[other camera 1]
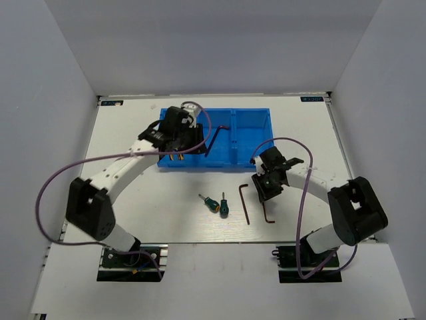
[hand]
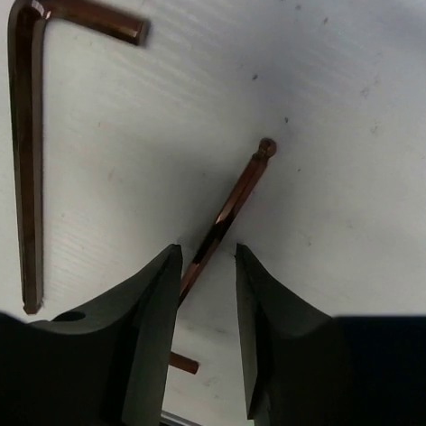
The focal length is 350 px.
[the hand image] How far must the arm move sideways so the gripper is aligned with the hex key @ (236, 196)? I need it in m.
0.011 metres right

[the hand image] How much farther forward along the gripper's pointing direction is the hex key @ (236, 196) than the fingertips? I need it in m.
approximately 0.006 metres

